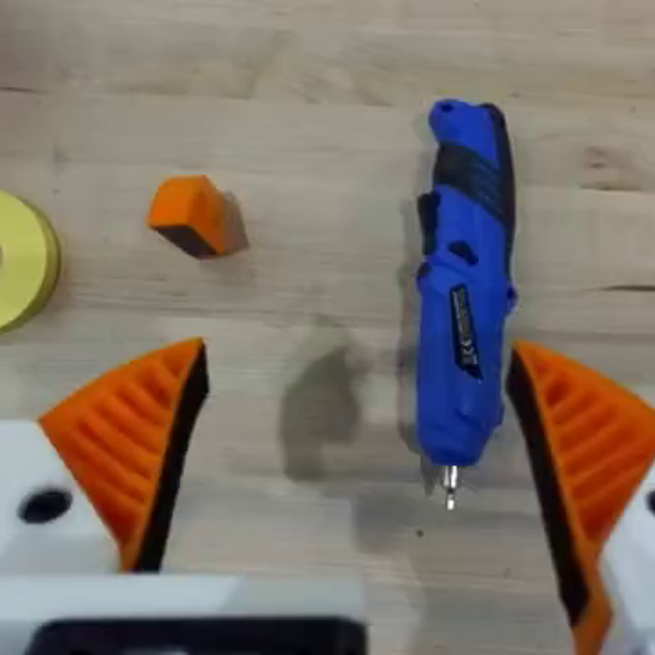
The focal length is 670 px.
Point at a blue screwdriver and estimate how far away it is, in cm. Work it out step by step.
Location: (468, 206)
Endpoints: (466, 104), (466, 466)
Apparent span = 466 - 104 = 362 px
Physical span ≈ 19.8 cm
Depth = focal length · physical span / apparent span = 670 · 19.8 / 362 = 36.6 cm
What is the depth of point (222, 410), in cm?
39.3
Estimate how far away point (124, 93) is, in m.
0.413
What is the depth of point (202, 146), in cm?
40.8
